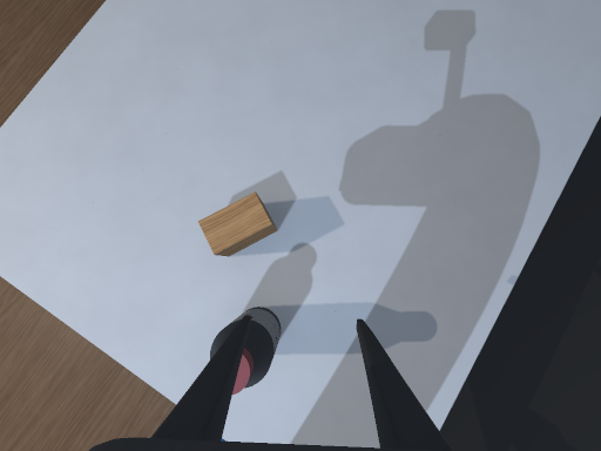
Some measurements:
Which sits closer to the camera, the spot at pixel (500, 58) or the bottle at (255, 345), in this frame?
bottle at (255, 345)
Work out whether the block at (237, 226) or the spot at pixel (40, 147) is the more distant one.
spot at pixel (40, 147)
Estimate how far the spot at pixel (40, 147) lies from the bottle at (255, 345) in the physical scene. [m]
0.380
